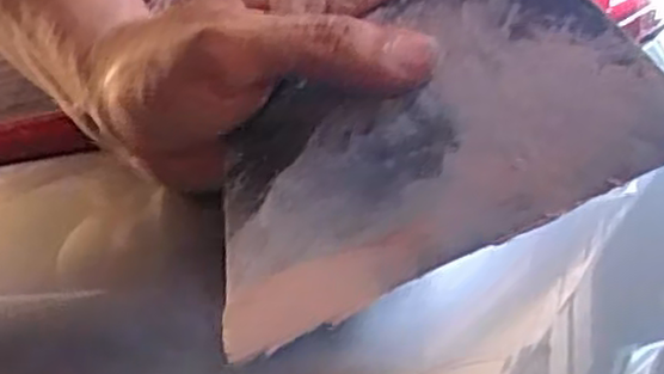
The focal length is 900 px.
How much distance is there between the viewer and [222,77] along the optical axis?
0.280m

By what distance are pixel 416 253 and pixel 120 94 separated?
0.392ft

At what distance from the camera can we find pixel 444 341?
33.3 cm

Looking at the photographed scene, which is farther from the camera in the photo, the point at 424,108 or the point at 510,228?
the point at 424,108

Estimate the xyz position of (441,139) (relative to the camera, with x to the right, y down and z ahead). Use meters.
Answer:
(0.032, -0.014, 0.265)

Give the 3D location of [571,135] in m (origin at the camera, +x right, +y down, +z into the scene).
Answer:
(0.065, -0.014, 0.247)

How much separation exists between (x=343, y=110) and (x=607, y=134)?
8.5 cm

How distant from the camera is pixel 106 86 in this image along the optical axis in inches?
12.26

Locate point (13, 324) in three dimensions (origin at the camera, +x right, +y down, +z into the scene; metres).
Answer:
(-0.153, 0.066, 0.433)

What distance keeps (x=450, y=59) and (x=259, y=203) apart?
7.5cm

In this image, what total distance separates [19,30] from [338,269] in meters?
0.177

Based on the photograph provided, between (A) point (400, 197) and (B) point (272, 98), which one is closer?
(A) point (400, 197)

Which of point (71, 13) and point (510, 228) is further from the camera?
point (71, 13)

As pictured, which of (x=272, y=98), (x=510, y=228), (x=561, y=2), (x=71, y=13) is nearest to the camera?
(x=510, y=228)

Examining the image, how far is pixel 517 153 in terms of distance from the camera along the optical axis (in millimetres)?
251

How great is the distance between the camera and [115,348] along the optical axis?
1.353ft

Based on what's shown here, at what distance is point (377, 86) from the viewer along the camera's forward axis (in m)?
0.285

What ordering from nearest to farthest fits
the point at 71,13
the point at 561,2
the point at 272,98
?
the point at 561,2, the point at 272,98, the point at 71,13

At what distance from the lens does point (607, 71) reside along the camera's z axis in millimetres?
253

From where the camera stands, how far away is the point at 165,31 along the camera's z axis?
0.297m

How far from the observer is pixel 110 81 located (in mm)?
310

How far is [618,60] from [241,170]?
12.1 cm

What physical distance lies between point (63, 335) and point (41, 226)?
0.058 m
